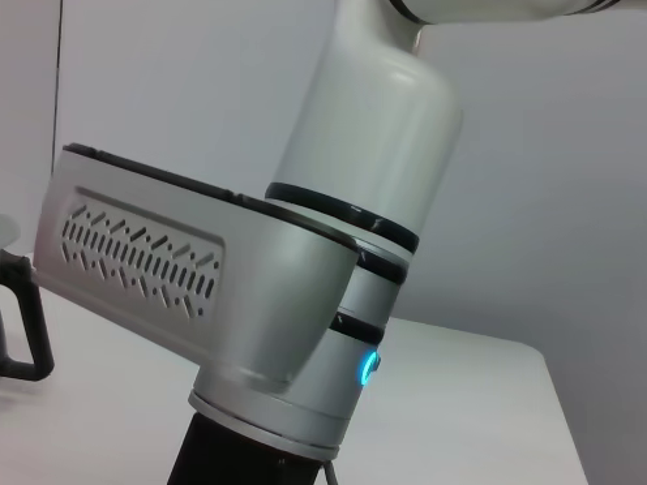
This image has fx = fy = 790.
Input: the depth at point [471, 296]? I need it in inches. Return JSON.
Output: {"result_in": 36.5}
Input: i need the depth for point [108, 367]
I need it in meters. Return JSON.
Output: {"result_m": 0.648}
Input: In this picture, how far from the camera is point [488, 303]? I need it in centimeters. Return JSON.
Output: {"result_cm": 92.8}
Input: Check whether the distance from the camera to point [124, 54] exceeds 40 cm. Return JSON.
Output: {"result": true}
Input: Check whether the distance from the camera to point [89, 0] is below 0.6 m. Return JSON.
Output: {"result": false}
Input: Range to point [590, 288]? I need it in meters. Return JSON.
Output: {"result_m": 0.918}
